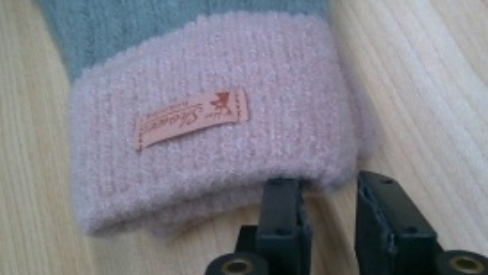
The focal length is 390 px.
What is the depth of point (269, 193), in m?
0.09
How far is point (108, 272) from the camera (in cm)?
13.0
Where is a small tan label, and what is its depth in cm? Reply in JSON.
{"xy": [206, 109], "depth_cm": 11.4}
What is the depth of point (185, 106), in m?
0.12
